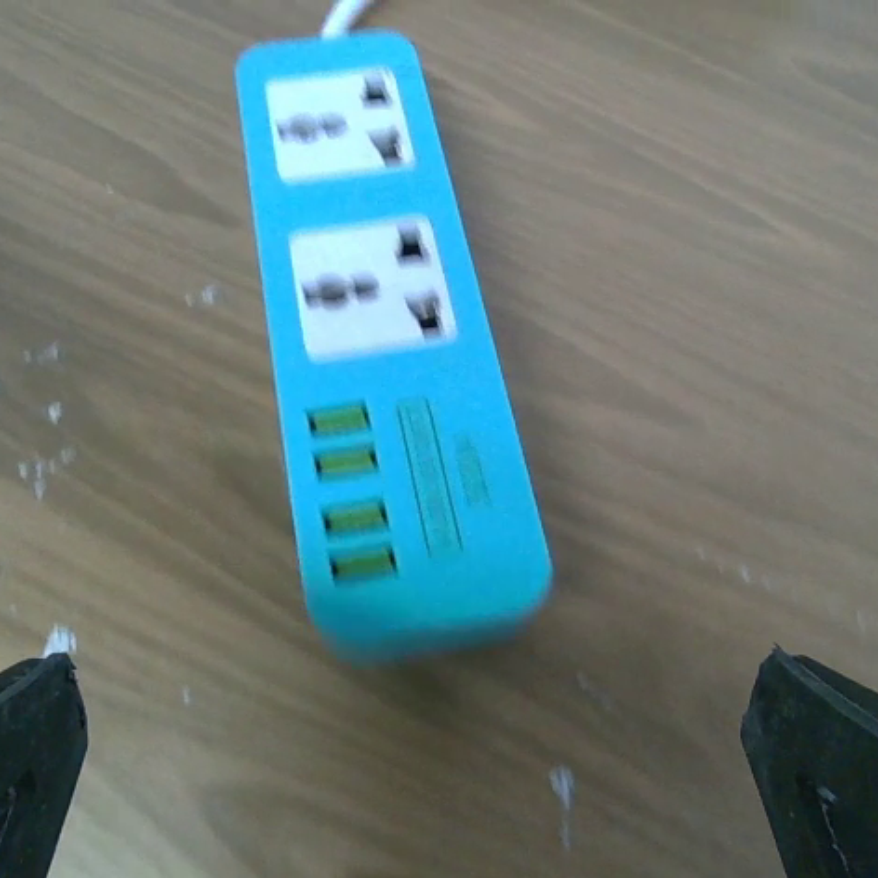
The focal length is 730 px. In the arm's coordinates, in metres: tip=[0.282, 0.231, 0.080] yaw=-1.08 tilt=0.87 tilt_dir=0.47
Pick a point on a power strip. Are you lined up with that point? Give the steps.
Power strip: pixel (421, 544)
Going straight down, the gripper lands at: (410, 725)
Offset right in the picture: about 0.002 m
Offset up in the picture: about 0.033 m
Picture right, in the arm's axes = (cos(yaw), sin(yaw)) = (cos(-1.08), sin(-1.08)) = (0.471, -0.882)
Picture up, in the arm's axes = (-sin(yaw), cos(yaw)) = (0.882, 0.471)
Move = offset right * picture right + offset up * picture up = 0.002 * (0.471, -0.882) + 0.033 * (0.882, 0.471) = (0.030, 0.014) m
New position = tip + move = (0.282, 0.231) + (0.030, 0.014) = (0.312, 0.245) m
Length of the move = sqrt(0.030^2 + 0.014^2) = 0.033 m
Lined up (within 0.02 m)? 0.033 >= 0.02, so no
